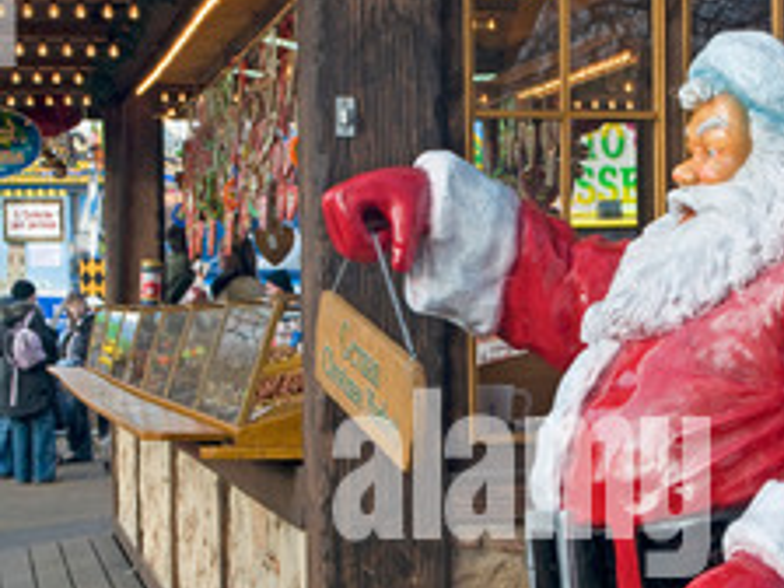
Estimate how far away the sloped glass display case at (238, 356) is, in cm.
564.6
